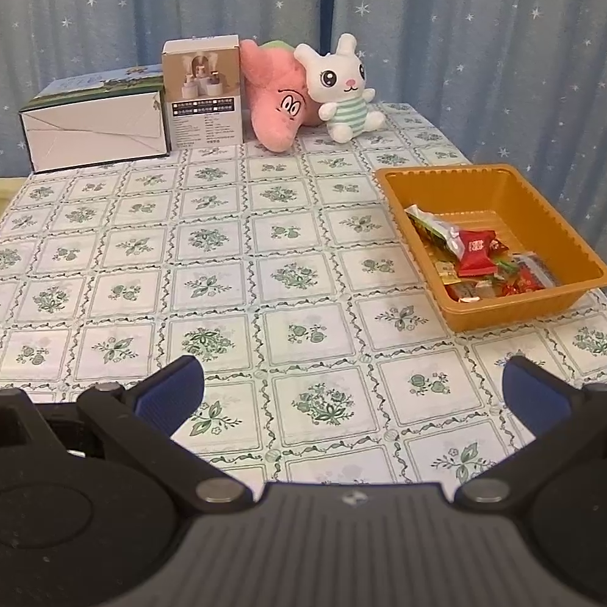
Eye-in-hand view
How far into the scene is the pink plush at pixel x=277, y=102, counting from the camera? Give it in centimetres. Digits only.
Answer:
76.1
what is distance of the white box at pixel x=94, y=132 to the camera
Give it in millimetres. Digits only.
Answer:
677
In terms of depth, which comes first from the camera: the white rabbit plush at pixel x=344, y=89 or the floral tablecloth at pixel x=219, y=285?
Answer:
floral tablecloth
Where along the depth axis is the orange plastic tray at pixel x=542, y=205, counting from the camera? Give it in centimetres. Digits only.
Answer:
56.1
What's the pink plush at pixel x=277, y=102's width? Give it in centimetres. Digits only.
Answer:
10.7
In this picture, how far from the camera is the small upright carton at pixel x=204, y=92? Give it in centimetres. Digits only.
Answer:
71.7
